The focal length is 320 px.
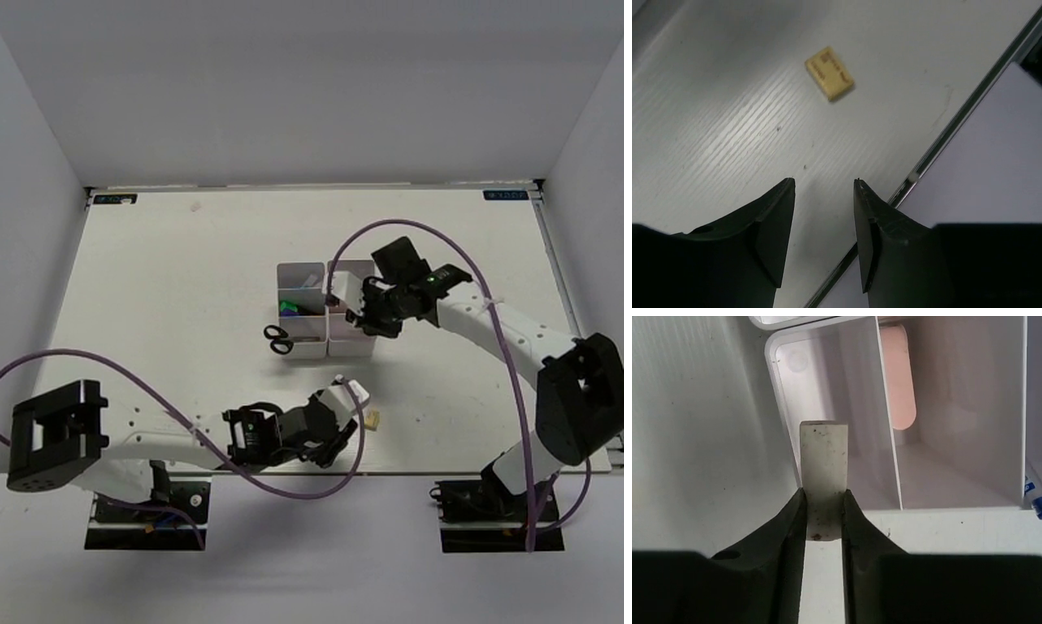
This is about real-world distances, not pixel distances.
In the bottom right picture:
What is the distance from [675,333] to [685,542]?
0.490ft

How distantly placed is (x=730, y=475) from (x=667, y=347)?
0.304 feet

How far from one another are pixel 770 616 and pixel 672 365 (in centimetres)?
19.1

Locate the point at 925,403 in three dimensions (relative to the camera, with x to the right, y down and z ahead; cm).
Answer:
(6.2, -4.7, 22.1)

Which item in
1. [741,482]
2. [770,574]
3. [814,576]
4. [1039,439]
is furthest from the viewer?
[814,576]

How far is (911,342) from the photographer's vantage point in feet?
0.707

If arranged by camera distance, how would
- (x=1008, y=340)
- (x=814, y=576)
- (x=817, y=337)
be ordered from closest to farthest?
(x=1008, y=340)
(x=817, y=337)
(x=814, y=576)

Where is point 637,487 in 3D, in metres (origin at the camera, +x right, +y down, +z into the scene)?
(-0.141, 0.012, 0.223)

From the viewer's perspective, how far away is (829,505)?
140 mm

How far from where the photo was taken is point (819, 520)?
142mm

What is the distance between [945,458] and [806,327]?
122 millimetres

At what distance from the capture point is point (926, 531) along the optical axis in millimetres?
277

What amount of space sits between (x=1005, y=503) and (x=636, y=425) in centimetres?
22.6

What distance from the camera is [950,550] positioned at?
11.38 inches

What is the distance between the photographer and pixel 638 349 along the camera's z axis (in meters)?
0.194

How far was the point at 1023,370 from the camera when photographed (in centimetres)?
12.1

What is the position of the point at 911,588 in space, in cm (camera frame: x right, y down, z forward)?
(0.8, 1.2, 3.3)

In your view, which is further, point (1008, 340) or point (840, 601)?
point (840, 601)

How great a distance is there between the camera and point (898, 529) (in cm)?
27.2

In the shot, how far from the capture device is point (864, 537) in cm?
9.0

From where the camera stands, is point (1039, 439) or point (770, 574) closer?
point (770, 574)

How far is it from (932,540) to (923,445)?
0.096 meters

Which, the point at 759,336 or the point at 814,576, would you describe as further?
the point at 814,576
